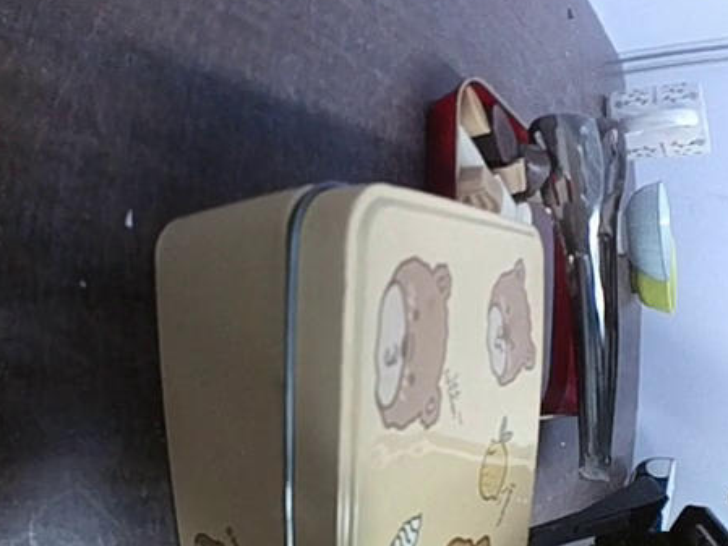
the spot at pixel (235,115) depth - 16.3 centimeters
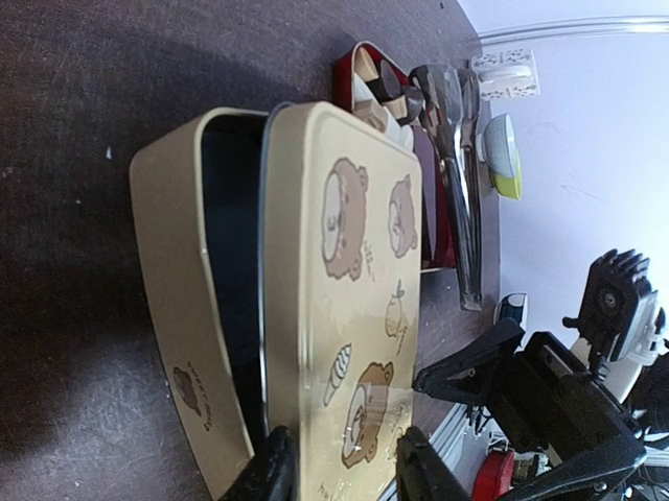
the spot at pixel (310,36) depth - 19.5 centimeters
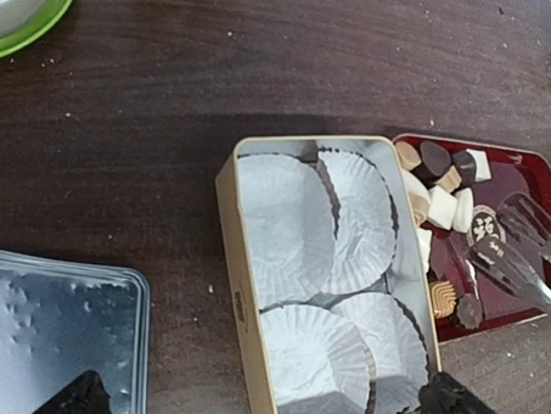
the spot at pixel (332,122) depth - 32.1 centimeters
